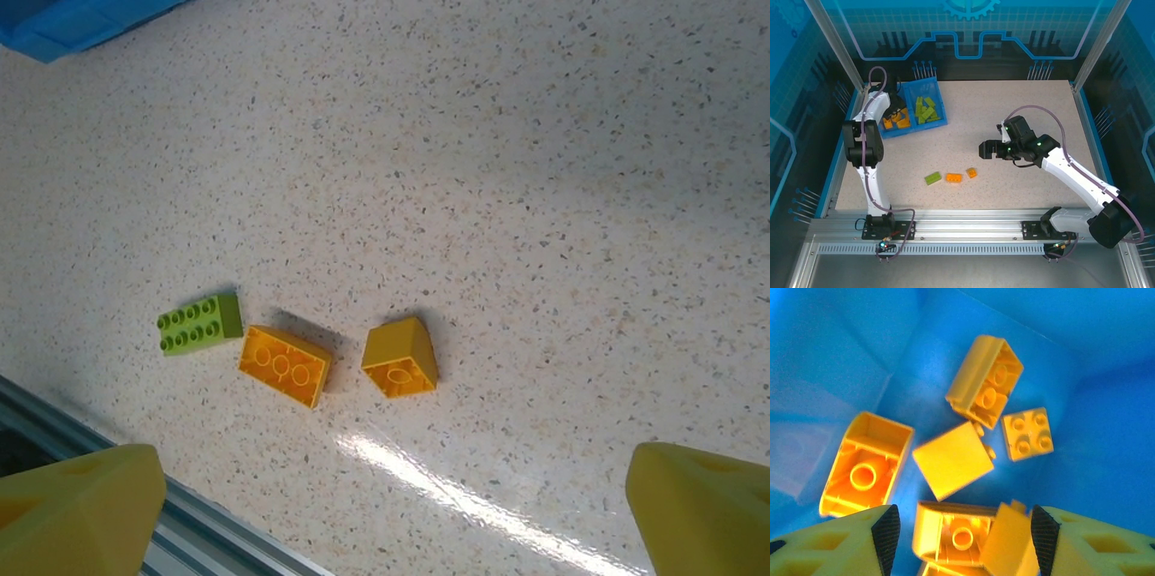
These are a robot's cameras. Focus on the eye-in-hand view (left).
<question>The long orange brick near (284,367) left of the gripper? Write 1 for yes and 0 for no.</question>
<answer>1</answer>
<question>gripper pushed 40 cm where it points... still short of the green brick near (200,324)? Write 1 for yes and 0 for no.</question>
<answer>0</answer>
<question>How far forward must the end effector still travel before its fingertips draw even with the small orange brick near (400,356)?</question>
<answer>Estimated 13.8 cm.</answer>
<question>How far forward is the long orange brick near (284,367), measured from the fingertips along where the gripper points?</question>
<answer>Approximately 17.4 cm.</answer>
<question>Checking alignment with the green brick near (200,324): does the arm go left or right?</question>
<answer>Left, no doubt.</answer>
